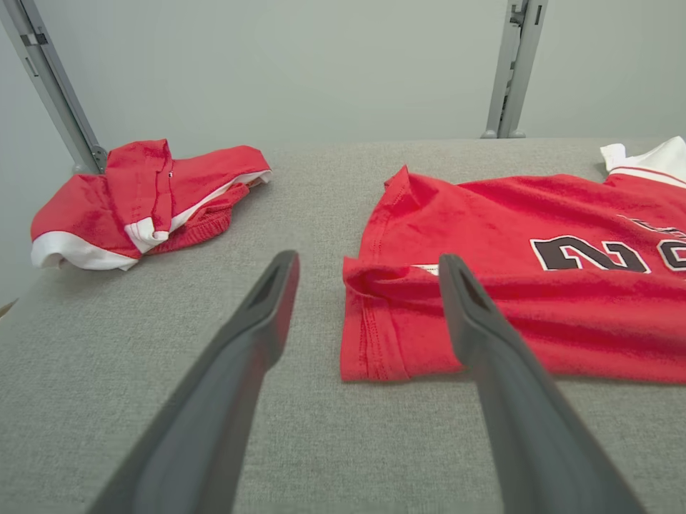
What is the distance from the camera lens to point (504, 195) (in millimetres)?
322

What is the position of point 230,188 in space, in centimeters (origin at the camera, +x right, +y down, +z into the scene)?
(-10.9, -6.7, 34.2)

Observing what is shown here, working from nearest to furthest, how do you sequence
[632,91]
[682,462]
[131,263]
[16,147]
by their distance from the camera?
1. [682,462]
2. [131,263]
3. [16,147]
4. [632,91]

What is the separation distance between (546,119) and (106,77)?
103.0 cm

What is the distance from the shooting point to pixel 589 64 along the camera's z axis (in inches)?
28.30

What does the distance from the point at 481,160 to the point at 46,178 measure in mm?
805

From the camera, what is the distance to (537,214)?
0.307 metres

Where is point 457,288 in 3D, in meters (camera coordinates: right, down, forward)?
(0.030, 0.008, 0.091)

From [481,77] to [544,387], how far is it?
2.813ft

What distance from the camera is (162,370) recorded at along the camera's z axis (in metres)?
0.233

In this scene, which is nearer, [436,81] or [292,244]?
[292,244]

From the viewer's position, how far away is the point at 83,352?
0.820 feet

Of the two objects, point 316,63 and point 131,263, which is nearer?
point 131,263

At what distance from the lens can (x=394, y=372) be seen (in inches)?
8.22

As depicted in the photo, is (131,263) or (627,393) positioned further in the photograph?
(131,263)

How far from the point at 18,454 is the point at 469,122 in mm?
908

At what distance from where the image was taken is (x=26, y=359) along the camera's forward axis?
25.2 cm

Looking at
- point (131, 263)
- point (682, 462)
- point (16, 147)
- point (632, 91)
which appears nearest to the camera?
point (682, 462)

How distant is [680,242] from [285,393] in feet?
1.028

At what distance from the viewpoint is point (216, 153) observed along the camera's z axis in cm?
35.7

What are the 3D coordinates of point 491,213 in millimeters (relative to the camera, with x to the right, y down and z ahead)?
(133, -39, 304)

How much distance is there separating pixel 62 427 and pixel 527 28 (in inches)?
36.76

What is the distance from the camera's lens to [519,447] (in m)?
0.060
